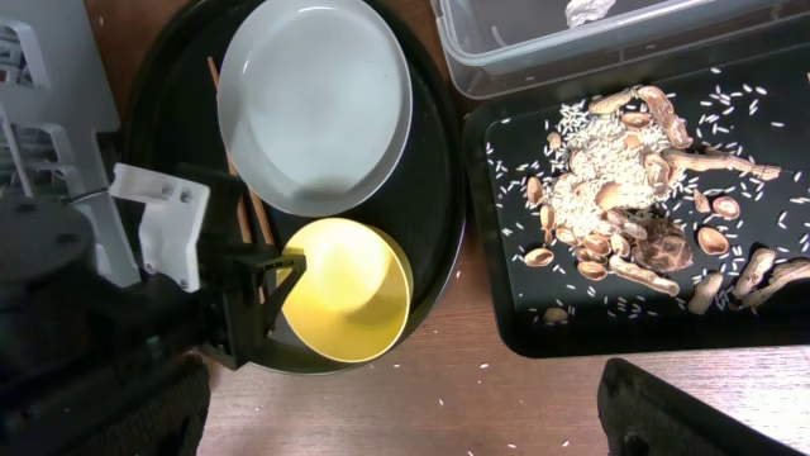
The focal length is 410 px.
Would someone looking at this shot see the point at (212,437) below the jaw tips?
yes

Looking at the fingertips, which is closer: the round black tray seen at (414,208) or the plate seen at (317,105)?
round black tray

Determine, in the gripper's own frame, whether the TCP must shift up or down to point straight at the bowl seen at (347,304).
down

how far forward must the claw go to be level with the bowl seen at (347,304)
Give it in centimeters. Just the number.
24.4

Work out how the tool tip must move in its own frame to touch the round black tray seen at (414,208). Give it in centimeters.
right 0.9, down 5.9, forward 25.2

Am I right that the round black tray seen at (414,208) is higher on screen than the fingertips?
yes

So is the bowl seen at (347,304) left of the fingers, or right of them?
left

